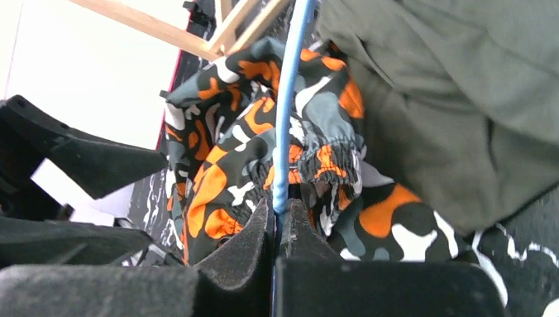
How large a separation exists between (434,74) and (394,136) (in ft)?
0.18

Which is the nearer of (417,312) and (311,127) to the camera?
(417,312)

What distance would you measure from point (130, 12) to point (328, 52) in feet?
0.91

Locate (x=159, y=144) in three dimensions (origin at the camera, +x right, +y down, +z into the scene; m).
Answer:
(-0.214, -0.025, 0.653)

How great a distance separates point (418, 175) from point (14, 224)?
245mm

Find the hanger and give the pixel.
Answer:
(284,112)

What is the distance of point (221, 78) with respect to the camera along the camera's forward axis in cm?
29.0

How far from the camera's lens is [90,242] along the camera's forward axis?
216 mm

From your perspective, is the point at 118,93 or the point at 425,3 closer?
the point at 425,3

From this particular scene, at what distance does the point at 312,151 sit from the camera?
0.604 ft

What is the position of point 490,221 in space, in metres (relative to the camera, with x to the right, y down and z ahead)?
(0.123, 0.037, 0.200)

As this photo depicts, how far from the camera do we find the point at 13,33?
0.68m

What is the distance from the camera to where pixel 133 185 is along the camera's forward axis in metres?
0.79

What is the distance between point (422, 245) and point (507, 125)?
82 millimetres

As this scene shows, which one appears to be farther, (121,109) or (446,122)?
(121,109)

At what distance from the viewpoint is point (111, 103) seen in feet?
2.12

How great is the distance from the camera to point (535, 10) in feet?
0.48

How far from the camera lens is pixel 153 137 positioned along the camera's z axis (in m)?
0.64
